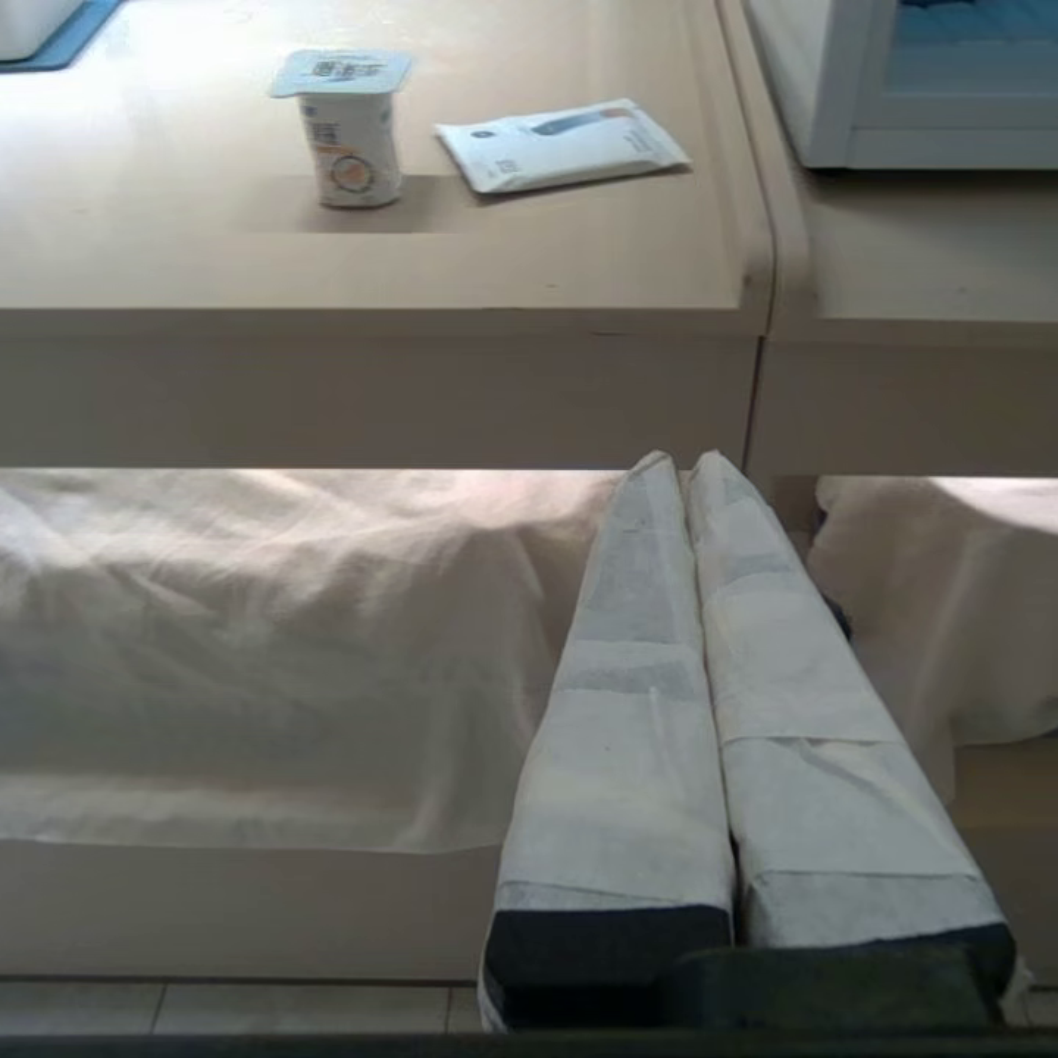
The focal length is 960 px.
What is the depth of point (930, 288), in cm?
44.6
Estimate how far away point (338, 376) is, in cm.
45.5
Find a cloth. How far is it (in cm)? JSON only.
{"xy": [218, 659], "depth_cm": 77.0}
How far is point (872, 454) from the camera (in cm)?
49.6
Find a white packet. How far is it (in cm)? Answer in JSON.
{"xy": [557, 149], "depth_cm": 53.1}
